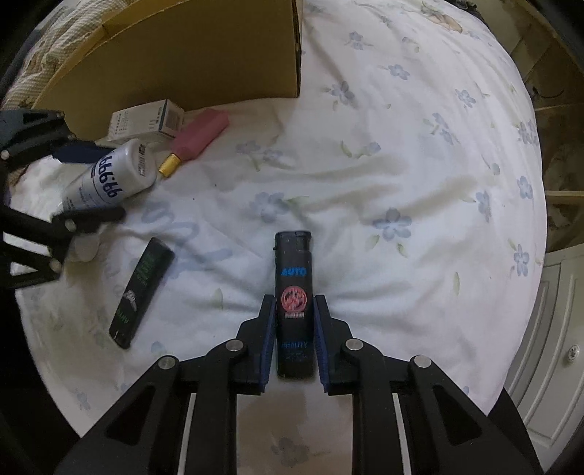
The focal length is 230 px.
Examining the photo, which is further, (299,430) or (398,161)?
(398,161)

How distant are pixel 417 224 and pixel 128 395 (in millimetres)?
155

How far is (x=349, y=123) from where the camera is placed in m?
0.136

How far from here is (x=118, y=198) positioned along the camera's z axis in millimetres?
125

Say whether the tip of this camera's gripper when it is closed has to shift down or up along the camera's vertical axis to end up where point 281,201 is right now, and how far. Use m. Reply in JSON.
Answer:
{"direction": "up", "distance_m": 0.060}

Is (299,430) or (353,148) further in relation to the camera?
(353,148)

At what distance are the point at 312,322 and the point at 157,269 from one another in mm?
93

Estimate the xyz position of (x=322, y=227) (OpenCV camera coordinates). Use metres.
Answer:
(0.016, -0.009, 0.122)

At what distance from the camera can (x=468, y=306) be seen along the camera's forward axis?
0.104 meters

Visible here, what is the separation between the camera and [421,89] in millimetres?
139

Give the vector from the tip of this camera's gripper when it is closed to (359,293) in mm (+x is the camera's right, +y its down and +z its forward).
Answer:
(33, -10, -17)

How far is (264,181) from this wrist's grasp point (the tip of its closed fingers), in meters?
0.076

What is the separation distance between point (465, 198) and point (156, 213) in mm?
209

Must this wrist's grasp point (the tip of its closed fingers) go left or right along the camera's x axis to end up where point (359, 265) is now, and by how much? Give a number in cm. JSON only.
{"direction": "right", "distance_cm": 3.4}

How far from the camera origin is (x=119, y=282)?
0.119m

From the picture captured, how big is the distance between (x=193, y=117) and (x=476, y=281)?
0.774 ft

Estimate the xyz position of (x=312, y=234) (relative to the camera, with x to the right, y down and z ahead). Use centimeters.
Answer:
(1.0, -0.5, 12.2)

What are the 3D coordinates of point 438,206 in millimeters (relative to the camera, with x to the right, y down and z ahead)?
(90, -23, 118)

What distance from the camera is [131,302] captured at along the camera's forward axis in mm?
108

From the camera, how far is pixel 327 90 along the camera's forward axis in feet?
0.476

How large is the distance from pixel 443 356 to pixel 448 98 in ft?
0.682

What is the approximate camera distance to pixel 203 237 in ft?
0.410

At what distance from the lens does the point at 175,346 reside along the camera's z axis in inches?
4.29

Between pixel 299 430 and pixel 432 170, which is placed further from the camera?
pixel 432 170

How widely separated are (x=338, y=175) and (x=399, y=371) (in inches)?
4.23
